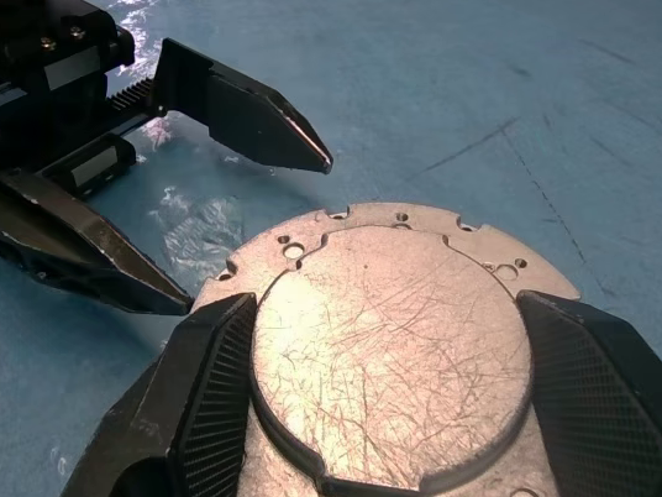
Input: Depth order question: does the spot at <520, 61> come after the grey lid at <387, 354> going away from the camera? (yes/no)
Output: Yes.
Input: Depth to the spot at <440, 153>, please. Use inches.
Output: 8.1in.
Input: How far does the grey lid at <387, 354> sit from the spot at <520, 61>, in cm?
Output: 22.1cm.
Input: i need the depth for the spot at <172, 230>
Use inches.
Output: 6.7in.
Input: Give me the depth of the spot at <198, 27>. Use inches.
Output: 10.4in.
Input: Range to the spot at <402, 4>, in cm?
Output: 29.3cm.
